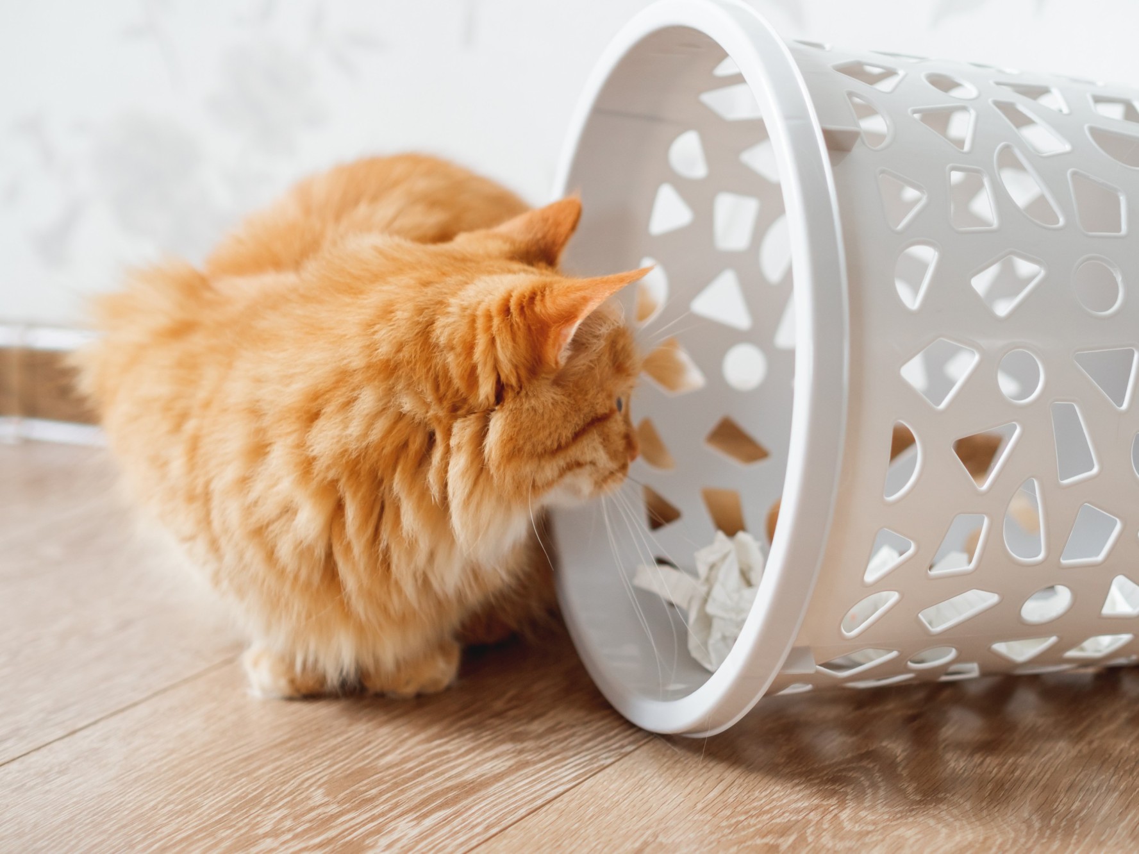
Query: Please check if the crumpled paper seen at (711,594)'s width goes beyond 80 millimetres.
Result: no
Query: Check which of the crumpled paper seen at (711,594) and the fluffy orange cat seen at (372,415) is farther from the camera. Reply in plain English.
Result: The crumpled paper, it's more distant.
Query: check: width of the fluffy orange cat seen at (372,415) < 500 millimetres?
Result: yes
